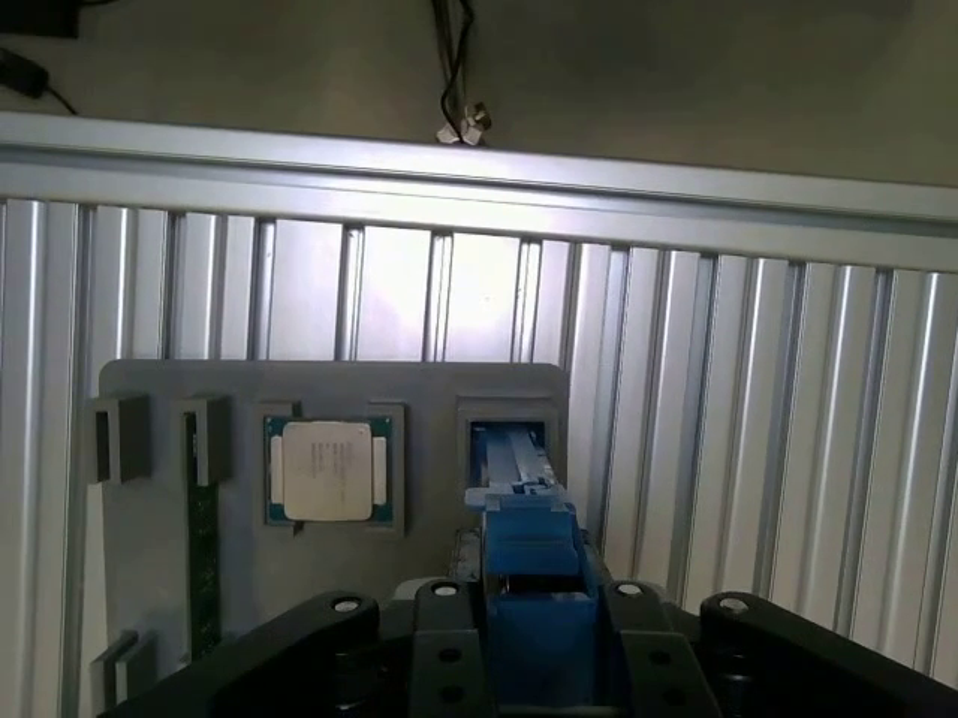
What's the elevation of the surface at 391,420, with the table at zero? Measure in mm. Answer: Its height is 15 mm.
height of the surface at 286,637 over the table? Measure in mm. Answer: Its height is 175 mm.
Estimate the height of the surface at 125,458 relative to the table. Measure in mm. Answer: It's 24 mm up.
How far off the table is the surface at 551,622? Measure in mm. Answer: It's 158 mm up.
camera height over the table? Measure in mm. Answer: The camera is at 262 mm.
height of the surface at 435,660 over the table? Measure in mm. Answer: It's 182 mm up.
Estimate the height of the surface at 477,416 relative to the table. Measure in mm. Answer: Its height is 40 mm.
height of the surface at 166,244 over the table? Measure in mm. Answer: Its height is 0 mm.
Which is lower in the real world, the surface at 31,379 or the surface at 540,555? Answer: The surface at 31,379 is lower.
